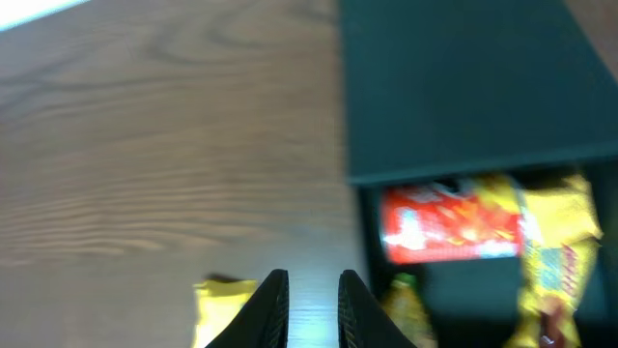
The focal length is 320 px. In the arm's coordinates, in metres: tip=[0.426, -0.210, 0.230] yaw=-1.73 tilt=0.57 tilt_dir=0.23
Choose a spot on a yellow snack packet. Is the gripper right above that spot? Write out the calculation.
Yellow snack packet: pixel (222, 296)
Spot straight below the gripper: (364, 223)
Gap right in the picture ≈ -0.149 m
Gap up in the picture ≈ -0.082 m
Picture right, in the arm's axes = (cos(yaw), sin(yaw)) = (cos(-1.73), sin(-1.73)) = (-0.159, -0.987)
Picture up, in the arm's axes = (-sin(yaw), cos(yaw)) = (0.987, -0.159)
Move = gap right * picture right + gap up * picture up = -0.149 * (-0.159, -0.987) + (-0.082) * (0.987, -0.159) = (-0.057, 0.160) m
Target = tip + move = (0.426, -0.210) + (-0.057, 0.160) = (0.369, -0.050) m
Length of the move = sqrt((-0.057)^2 + 0.160^2) = 0.170 m
Lined up (within 0.02 m)? 0.170 >= 0.02, so no
